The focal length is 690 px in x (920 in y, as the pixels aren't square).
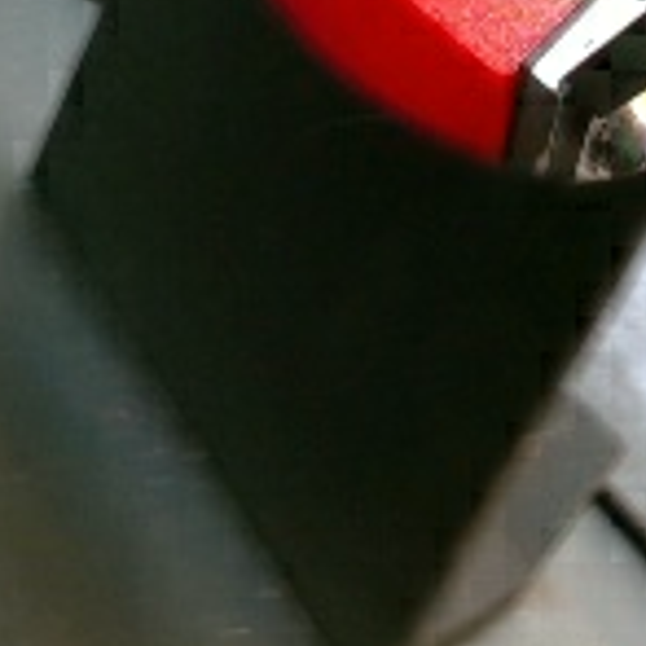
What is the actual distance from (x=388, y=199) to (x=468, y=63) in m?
0.044

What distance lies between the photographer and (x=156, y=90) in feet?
0.467

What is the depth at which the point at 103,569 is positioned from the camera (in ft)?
0.304

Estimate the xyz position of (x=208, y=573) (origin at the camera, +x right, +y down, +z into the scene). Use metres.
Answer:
(-0.017, 0.028, 0.105)

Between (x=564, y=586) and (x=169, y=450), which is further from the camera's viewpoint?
(x=564, y=586)

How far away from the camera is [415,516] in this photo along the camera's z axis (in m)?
0.106

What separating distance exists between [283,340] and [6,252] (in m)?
0.056

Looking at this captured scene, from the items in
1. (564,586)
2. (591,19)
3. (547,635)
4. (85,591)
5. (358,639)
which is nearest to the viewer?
(85,591)

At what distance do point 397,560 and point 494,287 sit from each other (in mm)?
34

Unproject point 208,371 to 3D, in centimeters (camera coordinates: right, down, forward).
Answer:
(-2.1, 0.7, 13.0)

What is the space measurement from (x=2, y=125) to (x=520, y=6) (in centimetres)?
12.8

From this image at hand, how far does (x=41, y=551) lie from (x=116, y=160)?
77 millimetres

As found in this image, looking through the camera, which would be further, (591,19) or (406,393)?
(591,19)

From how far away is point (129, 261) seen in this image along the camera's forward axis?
0.144m

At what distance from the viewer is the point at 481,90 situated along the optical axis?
0.461ft

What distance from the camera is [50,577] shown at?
0.086 meters

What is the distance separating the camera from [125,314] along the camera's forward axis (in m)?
0.143

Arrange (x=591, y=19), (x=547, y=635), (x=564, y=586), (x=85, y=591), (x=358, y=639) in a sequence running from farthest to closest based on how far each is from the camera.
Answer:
(x=564, y=586)
(x=547, y=635)
(x=591, y=19)
(x=358, y=639)
(x=85, y=591)

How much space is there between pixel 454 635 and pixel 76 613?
7.8 cm

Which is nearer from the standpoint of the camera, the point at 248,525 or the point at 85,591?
the point at 85,591

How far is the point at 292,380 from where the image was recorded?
0.120 meters

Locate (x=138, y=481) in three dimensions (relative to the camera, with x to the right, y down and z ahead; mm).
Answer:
(-29, 18, 110)

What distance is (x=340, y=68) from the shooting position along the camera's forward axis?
134 mm
